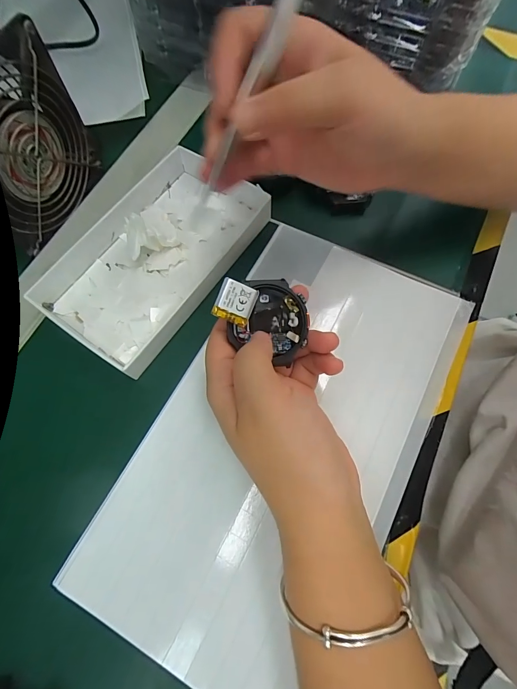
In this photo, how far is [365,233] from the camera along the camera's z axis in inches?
11.92

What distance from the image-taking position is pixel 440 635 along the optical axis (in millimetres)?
324

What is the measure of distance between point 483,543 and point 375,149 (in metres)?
0.248

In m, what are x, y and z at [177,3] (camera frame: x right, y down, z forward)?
(-0.070, -0.294, 0.287)

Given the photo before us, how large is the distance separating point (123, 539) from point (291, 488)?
131 millimetres

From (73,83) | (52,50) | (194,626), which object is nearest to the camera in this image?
(194,626)

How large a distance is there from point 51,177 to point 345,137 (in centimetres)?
23.8

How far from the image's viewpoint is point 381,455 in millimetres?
221

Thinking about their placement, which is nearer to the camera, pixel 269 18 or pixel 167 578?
pixel 269 18

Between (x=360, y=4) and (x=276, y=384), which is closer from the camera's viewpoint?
(x=276, y=384)

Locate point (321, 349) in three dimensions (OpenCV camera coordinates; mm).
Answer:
(38, 3, 199)

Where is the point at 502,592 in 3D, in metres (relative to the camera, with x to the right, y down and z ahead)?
(0.140, 0.143, 0.191)

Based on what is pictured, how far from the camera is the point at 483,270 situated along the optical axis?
0.271 meters

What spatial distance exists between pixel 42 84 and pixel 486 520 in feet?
1.399

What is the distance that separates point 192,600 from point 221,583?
19 millimetres

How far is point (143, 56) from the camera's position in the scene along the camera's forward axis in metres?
0.338

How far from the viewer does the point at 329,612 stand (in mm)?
141

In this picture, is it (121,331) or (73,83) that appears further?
(73,83)

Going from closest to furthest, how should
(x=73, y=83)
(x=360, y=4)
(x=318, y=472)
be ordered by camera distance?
(x=318, y=472), (x=360, y=4), (x=73, y=83)

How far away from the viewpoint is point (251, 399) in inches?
6.00

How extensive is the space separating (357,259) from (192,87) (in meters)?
0.255

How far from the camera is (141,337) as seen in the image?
24.7 centimetres

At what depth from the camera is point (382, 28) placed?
0.244 meters
